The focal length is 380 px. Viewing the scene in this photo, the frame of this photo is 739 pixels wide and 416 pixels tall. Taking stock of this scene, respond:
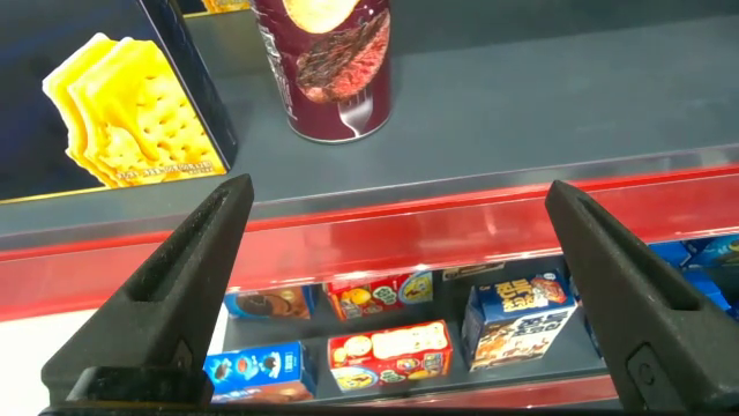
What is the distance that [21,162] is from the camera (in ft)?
0.599

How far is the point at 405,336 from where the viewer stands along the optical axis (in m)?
0.443

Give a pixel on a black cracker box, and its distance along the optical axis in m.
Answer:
(127, 116), 0.173 m

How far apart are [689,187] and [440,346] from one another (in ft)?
1.001

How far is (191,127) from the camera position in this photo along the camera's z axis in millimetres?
182

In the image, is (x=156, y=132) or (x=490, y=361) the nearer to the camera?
(x=156, y=132)

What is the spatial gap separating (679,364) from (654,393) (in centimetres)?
1.1

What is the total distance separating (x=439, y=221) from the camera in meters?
0.189

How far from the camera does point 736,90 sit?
0.223 metres

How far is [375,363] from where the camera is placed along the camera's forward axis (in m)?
0.432

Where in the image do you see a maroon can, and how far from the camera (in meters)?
(335, 69), 0.183 meters

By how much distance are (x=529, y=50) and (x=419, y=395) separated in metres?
0.414

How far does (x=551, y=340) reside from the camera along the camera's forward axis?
17.68 inches

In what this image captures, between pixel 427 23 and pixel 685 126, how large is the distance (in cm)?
18.6

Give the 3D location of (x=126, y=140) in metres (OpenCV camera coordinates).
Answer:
(-0.117, -0.035, 0.180)

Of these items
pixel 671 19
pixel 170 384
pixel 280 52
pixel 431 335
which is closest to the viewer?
pixel 170 384

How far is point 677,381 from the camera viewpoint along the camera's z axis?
0.069 m

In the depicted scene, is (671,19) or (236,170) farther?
(671,19)

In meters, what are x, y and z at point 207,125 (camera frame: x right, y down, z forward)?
(-0.079, -0.043, 0.184)
